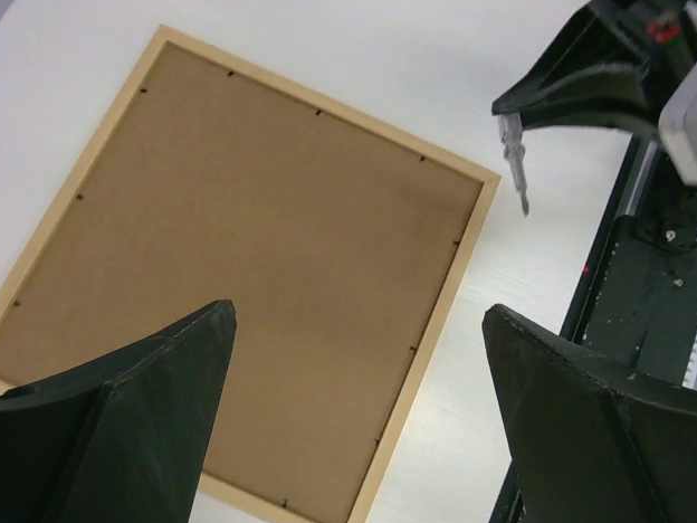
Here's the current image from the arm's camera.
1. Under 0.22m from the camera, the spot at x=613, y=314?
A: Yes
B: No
B
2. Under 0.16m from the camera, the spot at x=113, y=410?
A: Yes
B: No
A
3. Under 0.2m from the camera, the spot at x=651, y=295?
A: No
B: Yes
A
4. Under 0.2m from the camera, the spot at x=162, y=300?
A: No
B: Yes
A
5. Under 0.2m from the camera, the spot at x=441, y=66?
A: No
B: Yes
A
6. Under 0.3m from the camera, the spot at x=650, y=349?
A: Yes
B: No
B
